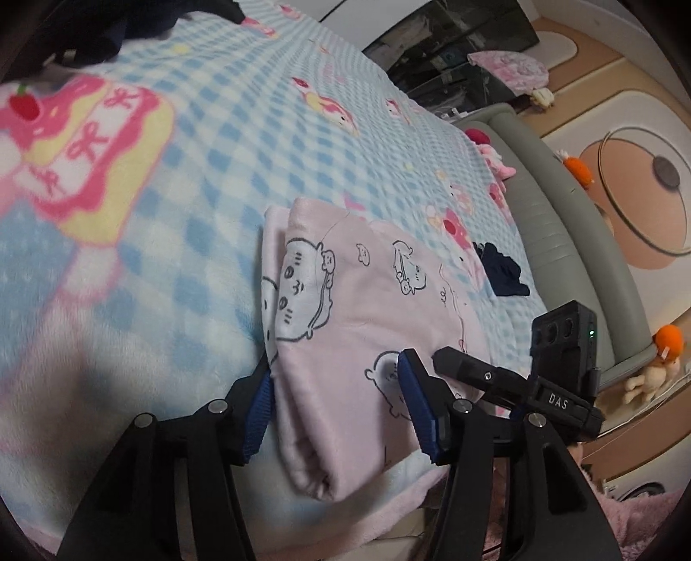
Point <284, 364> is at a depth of 9 centimeters.
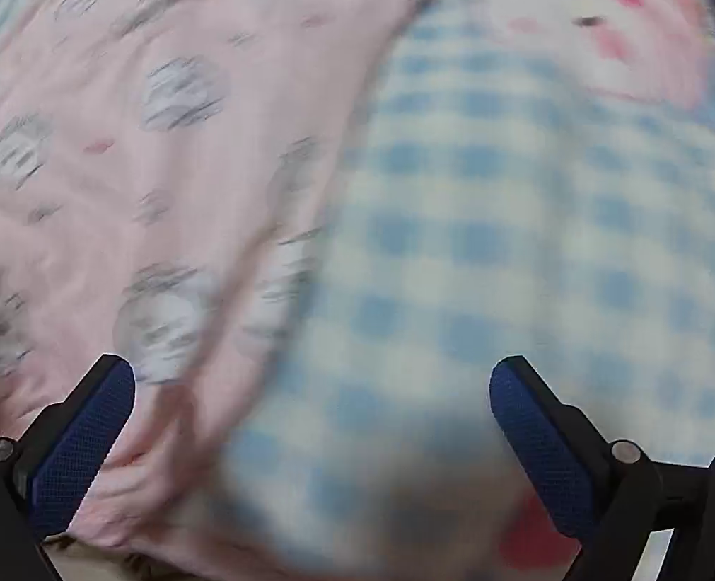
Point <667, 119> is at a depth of 15 centimeters.
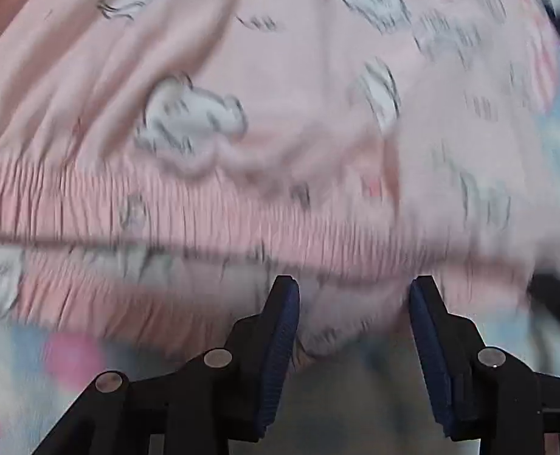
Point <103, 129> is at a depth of 10 centimeters.
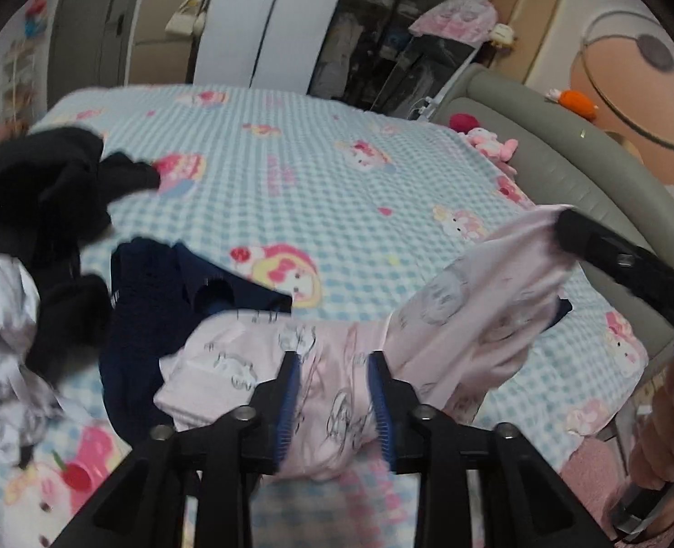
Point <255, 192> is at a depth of 48 centimeters.
